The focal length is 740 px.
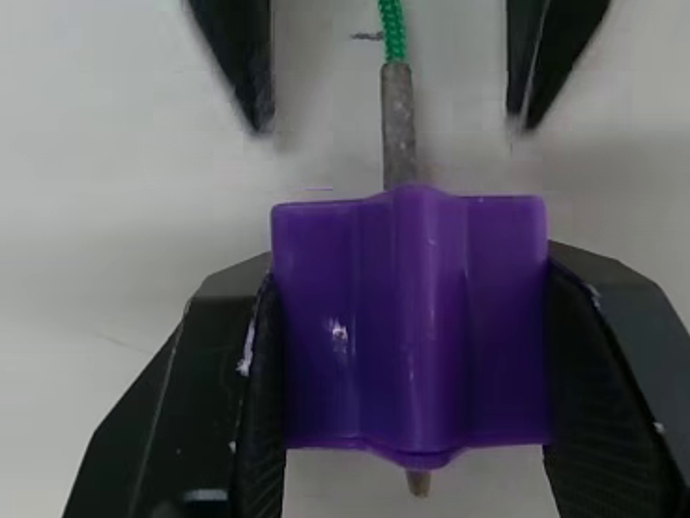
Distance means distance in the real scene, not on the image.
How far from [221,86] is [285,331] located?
42 mm

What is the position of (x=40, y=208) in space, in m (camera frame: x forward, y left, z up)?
(0.108, 0.046, 0.008)

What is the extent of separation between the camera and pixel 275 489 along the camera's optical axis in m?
0.079

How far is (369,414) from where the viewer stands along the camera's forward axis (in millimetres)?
81

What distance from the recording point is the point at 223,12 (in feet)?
0.270

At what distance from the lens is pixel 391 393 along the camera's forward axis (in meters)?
0.078

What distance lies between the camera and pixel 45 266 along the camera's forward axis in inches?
4.24

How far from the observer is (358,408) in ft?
0.270

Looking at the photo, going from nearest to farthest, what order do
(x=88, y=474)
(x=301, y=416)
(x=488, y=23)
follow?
(x=88, y=474)
(x=301, y=416)
(x=488, y=23)

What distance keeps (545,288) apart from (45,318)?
71 millimetres

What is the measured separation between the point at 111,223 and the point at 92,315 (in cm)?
1.4

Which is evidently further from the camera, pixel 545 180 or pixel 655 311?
pixel 545 180

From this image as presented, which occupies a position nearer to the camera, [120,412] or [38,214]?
[120,412]

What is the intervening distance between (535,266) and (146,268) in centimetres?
5.6

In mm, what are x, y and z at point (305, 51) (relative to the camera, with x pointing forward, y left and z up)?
(106, 6, 31)

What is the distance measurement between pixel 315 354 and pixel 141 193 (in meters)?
0.041

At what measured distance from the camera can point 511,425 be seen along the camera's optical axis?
0.269ft

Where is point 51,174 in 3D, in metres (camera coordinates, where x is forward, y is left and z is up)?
(0.108, 0.044, 0.013)

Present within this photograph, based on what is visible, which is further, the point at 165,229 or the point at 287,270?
the point at 165,229

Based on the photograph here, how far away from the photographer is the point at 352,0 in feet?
0.348

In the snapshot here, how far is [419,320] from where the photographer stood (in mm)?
77

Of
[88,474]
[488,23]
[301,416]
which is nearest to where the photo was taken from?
[88,474]
